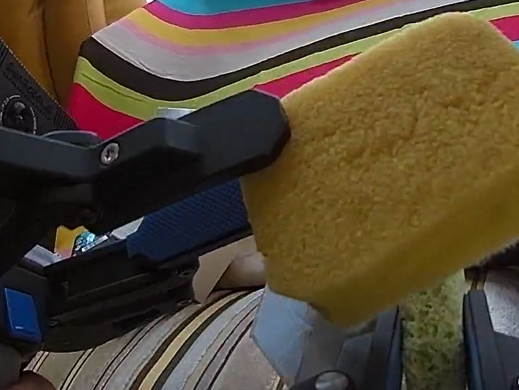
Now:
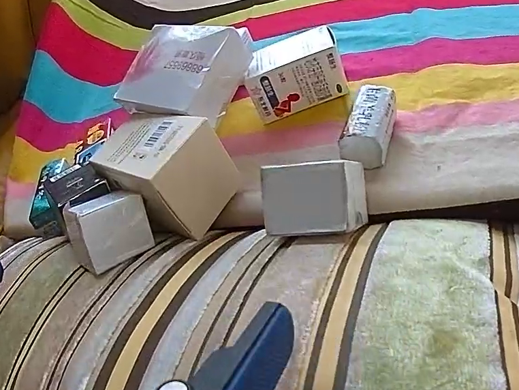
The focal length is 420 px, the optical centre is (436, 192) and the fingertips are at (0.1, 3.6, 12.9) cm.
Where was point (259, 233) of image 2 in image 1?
[249, 300]
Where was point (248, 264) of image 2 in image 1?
[228, 334]
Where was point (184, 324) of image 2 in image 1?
out of view
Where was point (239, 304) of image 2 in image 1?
[213, 376]
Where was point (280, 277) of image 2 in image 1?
[250, 349]
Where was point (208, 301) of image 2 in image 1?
[190, 372]
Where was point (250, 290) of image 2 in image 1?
[225, 361]
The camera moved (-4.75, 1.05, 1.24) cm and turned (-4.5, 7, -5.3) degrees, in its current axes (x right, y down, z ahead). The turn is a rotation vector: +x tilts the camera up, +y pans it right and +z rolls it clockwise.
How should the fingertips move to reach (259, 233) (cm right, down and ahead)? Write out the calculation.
Same point in image 1: (249, 300)
Lens distortion: too large to triangulate
Estimated depth ≈ 21.5 cm
Right of the camera ≈ -9.7 cm
Down from the camera ≈ 2.2 cm
From the fingertips = (right, down, depth) - fingertips = (-9.7, 2.2, 21.5) - (0.1, 3.6, 12.9) = (-9.8, -1.4, 8.6) cm
Is that point where the fingertips would close? no
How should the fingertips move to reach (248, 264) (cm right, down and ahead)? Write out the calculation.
Same point in image 1: (228, 334)
Lens distortion: too large to triangulate
Estimated depth ≈ 17.6 cm
Right of the camera ≈ -8.6 cm
Down from the camera ≈ 3.3 cm
From the fingertips = (right, down, depth) - fingertips = (-8.6, 3.3, 17.6) - (0.1, 3.6, 12.9) = (-8.7, -0.3, 4.7) cm
Is that point where the fingertips would close? no
